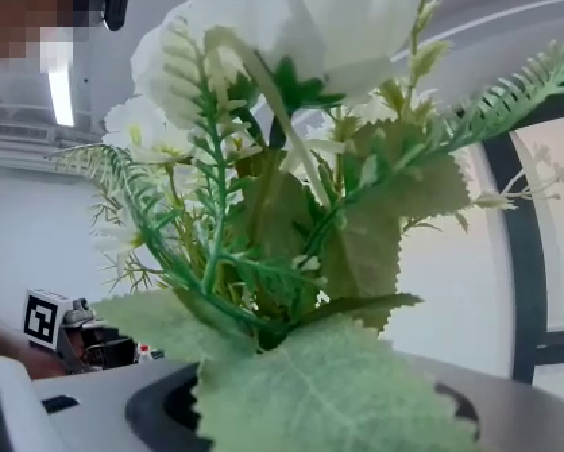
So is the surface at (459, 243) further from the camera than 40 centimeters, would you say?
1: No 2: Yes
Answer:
2
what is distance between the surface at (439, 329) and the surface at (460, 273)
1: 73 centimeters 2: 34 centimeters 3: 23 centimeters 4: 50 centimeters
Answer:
3
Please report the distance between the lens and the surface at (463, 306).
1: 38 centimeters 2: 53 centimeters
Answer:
2
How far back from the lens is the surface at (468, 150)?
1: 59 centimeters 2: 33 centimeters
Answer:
1
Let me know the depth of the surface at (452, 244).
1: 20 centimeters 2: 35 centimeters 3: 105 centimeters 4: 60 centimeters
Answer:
4
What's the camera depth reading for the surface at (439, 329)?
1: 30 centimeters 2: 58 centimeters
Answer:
2
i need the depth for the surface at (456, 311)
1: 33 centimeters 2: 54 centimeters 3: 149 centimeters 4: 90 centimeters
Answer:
2
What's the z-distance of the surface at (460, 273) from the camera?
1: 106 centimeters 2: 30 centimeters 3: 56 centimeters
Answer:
3
